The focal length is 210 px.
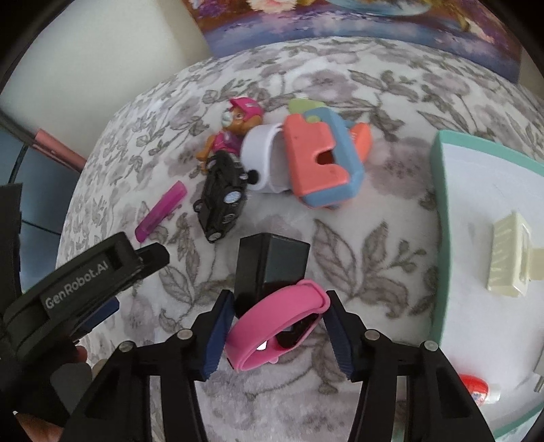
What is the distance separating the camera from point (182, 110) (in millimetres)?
256

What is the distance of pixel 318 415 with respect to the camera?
10.7cm

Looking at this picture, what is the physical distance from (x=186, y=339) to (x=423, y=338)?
13.8cm

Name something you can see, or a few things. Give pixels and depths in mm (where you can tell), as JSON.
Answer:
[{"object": "cream clip", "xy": [508, 258]}, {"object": "white band", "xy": [264, 153]}, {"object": "pink wristband", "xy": [272, 326], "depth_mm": 87}]

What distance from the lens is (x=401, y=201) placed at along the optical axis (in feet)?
0.417

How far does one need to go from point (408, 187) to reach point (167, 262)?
0.183 meters

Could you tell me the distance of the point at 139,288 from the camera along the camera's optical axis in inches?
7.46

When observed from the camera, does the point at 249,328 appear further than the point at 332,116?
No

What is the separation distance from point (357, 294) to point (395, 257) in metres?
0.035

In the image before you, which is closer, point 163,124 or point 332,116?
point 332,116

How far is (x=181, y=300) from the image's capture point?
16.7cm

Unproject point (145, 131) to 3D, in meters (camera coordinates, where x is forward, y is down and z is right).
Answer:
(0.288, -0.196, -0.238)

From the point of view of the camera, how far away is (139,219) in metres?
0.216

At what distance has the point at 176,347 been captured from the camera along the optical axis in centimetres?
6.6

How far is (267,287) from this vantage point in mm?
98

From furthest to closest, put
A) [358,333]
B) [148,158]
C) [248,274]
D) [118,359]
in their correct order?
[148,158] → [248,274] → [358,333] → [118,359]

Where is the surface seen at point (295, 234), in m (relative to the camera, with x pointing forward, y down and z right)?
(0.147, -0.003, 0.014)

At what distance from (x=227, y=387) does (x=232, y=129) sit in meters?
0.220
